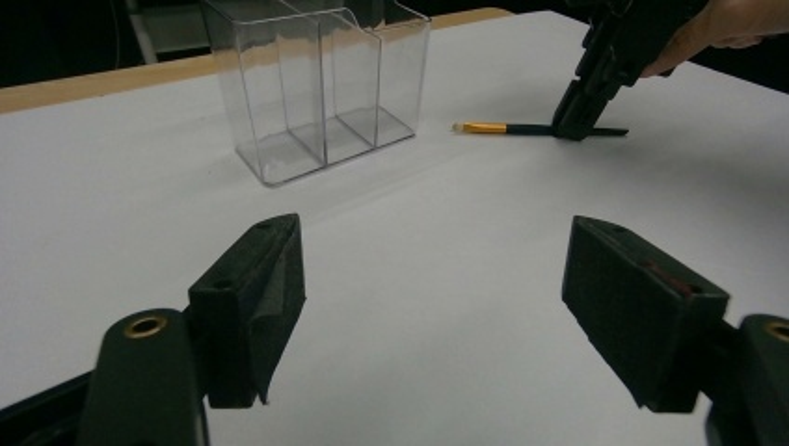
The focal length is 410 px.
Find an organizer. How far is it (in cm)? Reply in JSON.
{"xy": [320, 60], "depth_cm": 22.2}
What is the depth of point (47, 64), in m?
1.193
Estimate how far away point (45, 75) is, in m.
1.210
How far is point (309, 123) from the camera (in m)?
0.247
